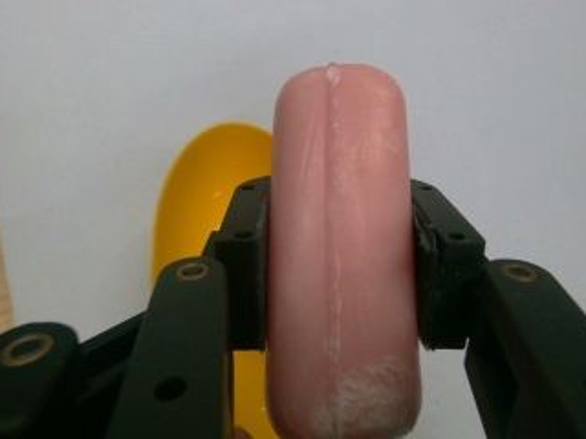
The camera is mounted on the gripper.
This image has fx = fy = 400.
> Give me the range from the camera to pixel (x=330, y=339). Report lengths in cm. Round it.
7 cm
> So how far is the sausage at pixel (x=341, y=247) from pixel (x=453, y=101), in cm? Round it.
20 cm
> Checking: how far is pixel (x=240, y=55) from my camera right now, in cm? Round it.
24 cm
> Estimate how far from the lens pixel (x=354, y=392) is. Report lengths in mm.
64 mm
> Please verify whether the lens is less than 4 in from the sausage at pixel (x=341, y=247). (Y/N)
Y
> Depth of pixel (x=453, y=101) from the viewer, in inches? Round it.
9 in
